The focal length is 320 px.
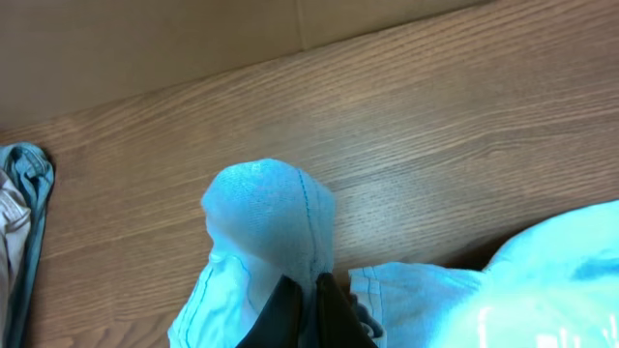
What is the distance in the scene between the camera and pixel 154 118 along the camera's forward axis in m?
0.37

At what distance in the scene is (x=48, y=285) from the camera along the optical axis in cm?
34.5

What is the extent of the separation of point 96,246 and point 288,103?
270mm

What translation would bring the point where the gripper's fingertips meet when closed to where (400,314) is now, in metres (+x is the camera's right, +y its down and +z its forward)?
(0.086, 0.099, 0.200)

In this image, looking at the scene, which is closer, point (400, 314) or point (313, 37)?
point (400, 314)

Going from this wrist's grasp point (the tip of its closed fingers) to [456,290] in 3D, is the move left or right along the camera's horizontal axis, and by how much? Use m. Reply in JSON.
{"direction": "right", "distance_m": 0.137}

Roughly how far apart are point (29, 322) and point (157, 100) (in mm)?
281

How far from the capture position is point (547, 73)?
0.35 meters

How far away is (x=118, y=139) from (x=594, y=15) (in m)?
0.57

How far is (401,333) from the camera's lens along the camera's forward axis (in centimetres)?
29.1

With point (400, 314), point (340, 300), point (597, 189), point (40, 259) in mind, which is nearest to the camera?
point (340, 300)

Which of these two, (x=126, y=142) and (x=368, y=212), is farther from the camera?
(x=126, y=142)

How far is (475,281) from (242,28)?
12.95 inches

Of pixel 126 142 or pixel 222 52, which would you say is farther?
pixel 126 142

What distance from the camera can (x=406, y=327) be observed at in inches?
11.47

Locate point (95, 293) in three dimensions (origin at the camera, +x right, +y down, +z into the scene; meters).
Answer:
(-0.235, 0.130, 0.339)

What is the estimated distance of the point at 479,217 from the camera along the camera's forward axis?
323 millimetres

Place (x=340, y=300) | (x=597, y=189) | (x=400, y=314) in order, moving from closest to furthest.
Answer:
(x=340, y=300)
(x=400, y=314)
(x=597, y=189)

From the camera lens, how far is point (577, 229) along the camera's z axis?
1.000 feet

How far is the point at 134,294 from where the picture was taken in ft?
1.10

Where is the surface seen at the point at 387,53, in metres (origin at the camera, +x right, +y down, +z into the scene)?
(0.089, -0.141, 0.366)

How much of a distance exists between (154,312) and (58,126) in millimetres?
255

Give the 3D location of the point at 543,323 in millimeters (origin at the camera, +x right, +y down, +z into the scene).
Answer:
(221, 142, 296)

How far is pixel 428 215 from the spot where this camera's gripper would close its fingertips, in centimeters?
26.4

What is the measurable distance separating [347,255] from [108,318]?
26.4 centimetres

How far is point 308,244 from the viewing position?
0.10m

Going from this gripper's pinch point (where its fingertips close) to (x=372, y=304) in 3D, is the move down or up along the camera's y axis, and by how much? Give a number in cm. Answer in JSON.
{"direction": "down", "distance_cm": 9.1}
